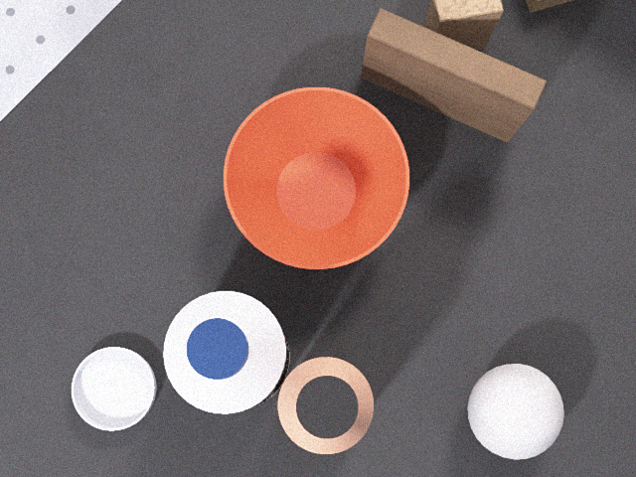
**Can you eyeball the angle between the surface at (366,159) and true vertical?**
Around 37 deg.

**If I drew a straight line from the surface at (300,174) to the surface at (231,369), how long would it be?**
Around 0.187 metres.

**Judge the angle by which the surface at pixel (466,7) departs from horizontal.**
Around 0 deg.

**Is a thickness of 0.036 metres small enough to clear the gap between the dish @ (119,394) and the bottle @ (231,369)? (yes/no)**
No.

